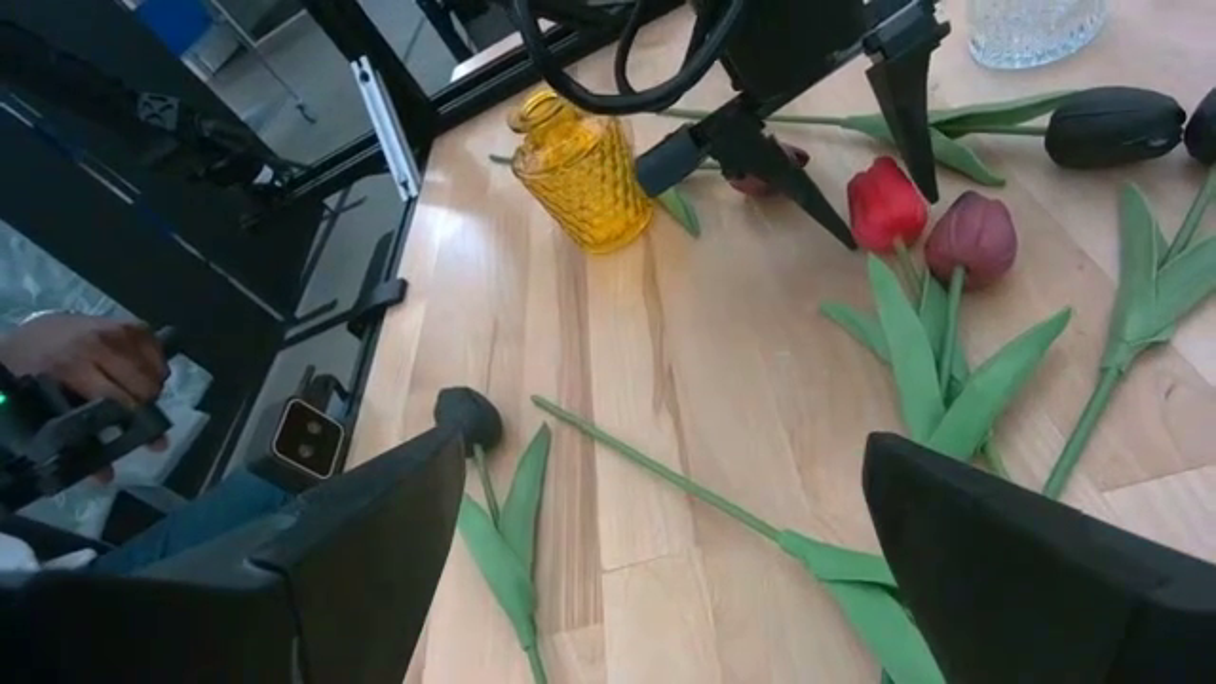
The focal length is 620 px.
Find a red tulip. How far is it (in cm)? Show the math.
Pixel: (888, 211)
Opposite edges: (865, 171), (900, 241)
Apparent span = sqrt((900 - 865)^2 + (241 - 171)^2) = 78 px
Real span: about 3.8 cm
Distance = focal length * real span / apparent span = 620 * 3.8 / 78 = 30.2 cm
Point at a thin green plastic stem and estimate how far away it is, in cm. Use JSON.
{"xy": [960, 272], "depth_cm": 25.4}
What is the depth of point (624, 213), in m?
0.39
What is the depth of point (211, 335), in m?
2.21
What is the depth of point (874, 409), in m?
0.26
